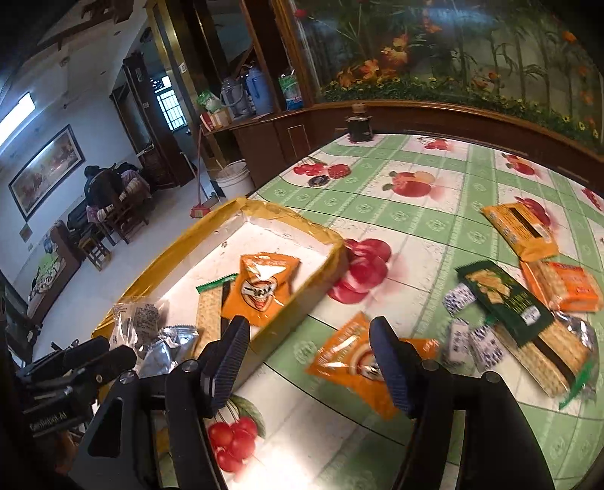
Estimate the camera's range to the spot at pixel column 247, row 246. Answer in millimetres. Tell me briefly.

Roughly 289 millimetres from the viewpoint.

distance from camera to the spot at pixel column 318, row 289 in millimetres? Answer in a sentence.

It's about 194 millimetres away.

How much more depth does the spot at pixel column 399, row 285 have than the spot at pixel column 447, row 333 in millimetres? Tell me briefly.

Around 59 millimetres, I think.

What's the range from the camera to the spot at pixel column 138, row 322 in millimetres? Tell me briefly.

Roughly 200 millimetres from the viewpoint.

Any idea how far the spot at pixel column 415, row 403 is from the spot at pixel column 399, row 285 in millimetres? Tell me briefly.

Somewhere around 149 millimetres.

Tell me the distance from the viewpoint to the spot at pixel column 299, row 439. Answer in millimetres. Tell me briefly.

Roughly 128 millimetres from the viewpoint.

